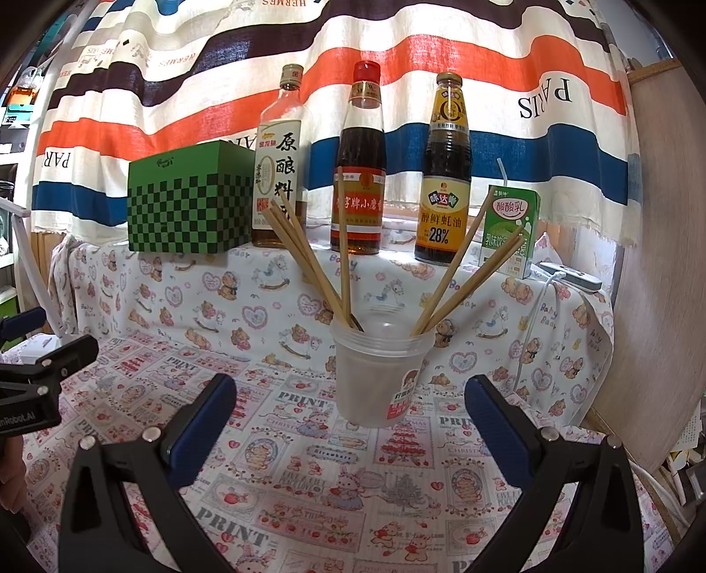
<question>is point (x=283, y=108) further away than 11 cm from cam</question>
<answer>yes</answer>
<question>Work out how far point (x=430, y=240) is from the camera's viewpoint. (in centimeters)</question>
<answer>28.7 cm</answer>
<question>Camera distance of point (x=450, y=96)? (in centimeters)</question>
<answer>23.3 cm</answer>
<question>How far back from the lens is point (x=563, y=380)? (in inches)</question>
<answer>11.6 in</answer>
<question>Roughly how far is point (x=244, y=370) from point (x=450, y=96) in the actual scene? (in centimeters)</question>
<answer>41.6 cm</answer>
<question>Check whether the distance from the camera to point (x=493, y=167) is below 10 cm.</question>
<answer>no</answer>
